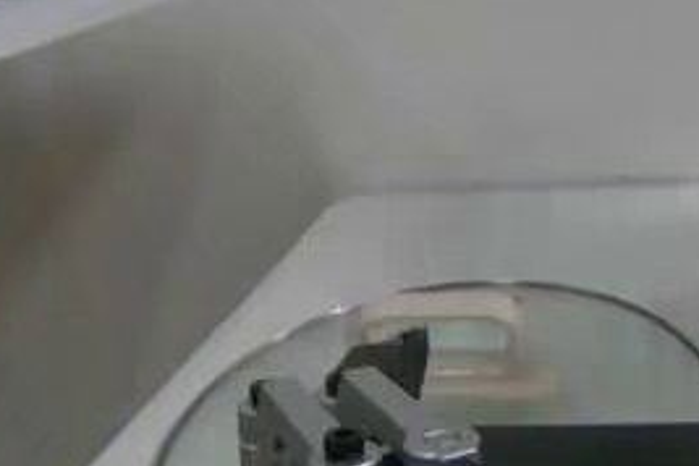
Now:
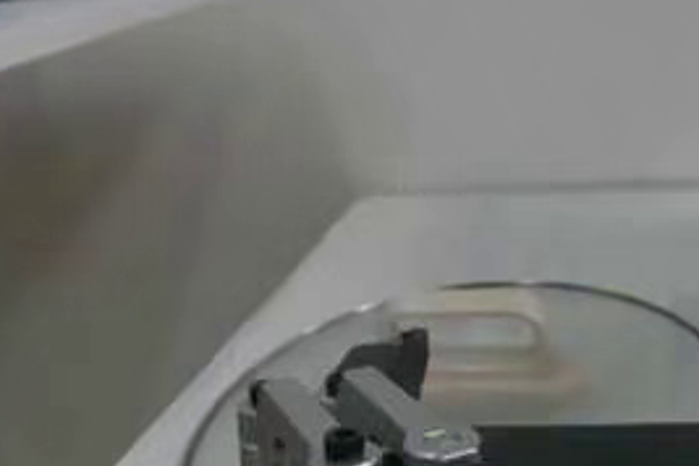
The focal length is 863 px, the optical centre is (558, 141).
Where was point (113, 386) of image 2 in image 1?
[91, 386]
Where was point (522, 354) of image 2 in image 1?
[496, 355]
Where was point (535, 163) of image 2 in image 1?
[515, 160]
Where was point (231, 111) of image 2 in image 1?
[207, 108]
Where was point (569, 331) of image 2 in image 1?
[547, 331]
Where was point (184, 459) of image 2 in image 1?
out of view
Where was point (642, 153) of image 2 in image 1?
[623, 149]
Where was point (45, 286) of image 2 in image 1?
[21, 287]
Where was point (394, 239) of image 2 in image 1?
[372, 238]
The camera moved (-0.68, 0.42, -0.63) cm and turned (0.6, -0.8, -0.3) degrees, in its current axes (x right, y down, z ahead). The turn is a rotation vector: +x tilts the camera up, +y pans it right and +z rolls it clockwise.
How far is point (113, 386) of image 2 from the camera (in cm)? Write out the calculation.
In image 1: (91, 386)
Lens distortion: small
Corrected for the turn = (91, 386) rotated by (-0.6, 0.8, 0.3) degrees = (104, 392)
Shift in x = 104 - 113 = -9 px, too small to triangulate
Depth by eye ~ 85.0 cm
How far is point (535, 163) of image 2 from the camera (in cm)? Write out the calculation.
In image 1: (515, 160)
Lens distortion: small
Corrected for the turn = (515, 160) rotated by (-0.6, 0.8, 0.3) degrees = (527, 169)
Shift in x = 527 - 535 = -8 px, too small to triangulate
Depth by eye ~ 74.0 cm
